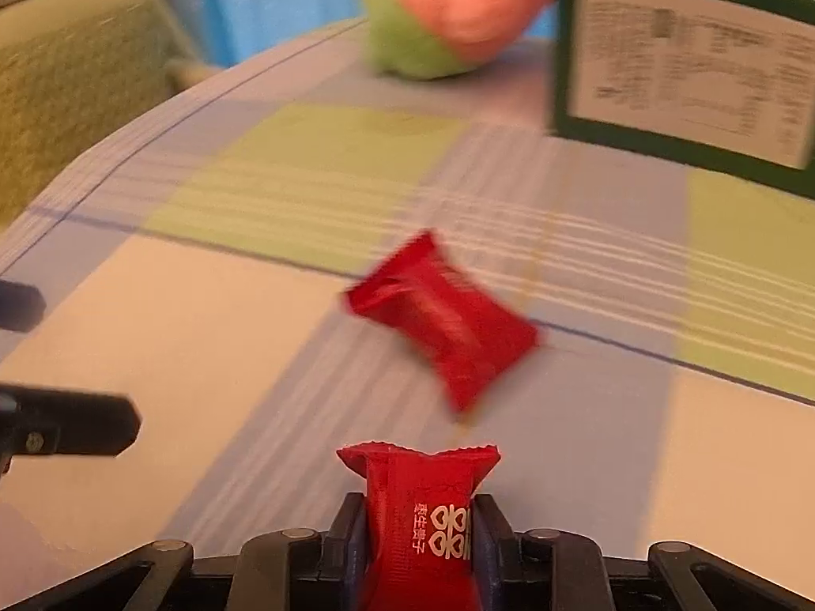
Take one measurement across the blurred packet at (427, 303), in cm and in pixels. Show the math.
Real size ≈ 6.2 cm
Edge pixels: (383, 259), (502, 376)
Apparent size = √((502 − 383)² + (376 − 259)²) = 167 px
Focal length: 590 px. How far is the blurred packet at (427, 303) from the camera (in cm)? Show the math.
Distance = focal length × real size ÷ apparent size = 590 × 6.2 ÷ 167 = 21.9 cm
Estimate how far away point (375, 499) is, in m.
0.13
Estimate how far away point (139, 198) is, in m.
0.33
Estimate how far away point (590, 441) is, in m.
0.20
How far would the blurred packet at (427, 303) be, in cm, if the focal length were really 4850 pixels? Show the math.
Distance = focal length × real size ÷ apparent size = 4850 × 6.2 ÷ 167 = 180.1 cm
